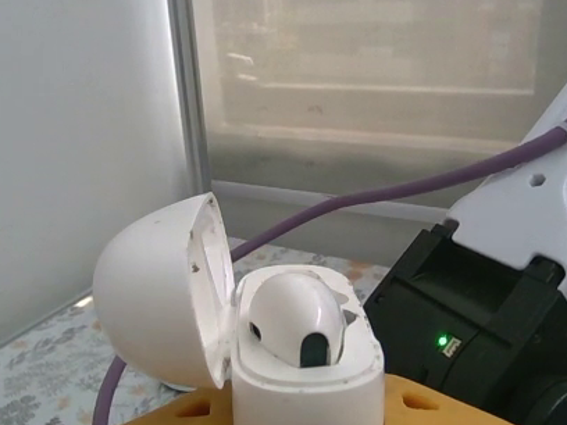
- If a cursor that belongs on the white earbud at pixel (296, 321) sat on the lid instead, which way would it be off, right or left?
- Left
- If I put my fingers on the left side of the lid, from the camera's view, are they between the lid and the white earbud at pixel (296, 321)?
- No
